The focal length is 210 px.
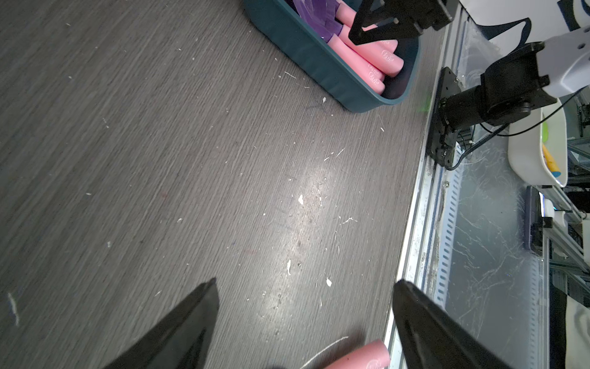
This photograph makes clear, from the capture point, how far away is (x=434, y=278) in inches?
13.84

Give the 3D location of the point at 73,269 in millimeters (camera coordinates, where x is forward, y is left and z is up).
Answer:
(172, 174, -62)

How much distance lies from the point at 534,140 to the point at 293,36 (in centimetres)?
59.9

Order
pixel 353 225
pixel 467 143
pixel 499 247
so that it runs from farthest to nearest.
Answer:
pixel 499 247 → pixel 467 143 → pixel 353 225

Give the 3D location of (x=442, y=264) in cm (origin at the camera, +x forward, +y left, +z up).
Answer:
(36.4, -26.0, -13.2)

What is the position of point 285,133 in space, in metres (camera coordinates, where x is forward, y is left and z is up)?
(0.259, 0.011, 0.060)

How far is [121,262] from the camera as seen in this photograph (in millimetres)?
184

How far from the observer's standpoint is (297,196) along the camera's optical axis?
0.851 ft

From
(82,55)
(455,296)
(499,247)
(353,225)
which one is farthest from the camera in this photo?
(499,247)

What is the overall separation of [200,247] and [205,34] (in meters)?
0.21

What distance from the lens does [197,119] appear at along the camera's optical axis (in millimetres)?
218

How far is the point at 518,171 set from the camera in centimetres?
50.3

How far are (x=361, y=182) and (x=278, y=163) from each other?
13.1cm

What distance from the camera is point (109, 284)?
0.590ft

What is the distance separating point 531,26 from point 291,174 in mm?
688

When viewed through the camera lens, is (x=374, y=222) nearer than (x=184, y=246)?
No

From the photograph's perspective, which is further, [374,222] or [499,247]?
[499,247]

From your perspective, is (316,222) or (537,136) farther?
(537,136)

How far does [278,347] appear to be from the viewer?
0.768ft

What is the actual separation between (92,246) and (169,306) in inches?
3.09

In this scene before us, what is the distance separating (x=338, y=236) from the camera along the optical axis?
0.28m

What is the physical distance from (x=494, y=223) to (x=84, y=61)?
27.98 inches

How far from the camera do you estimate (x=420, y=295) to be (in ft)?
0.25
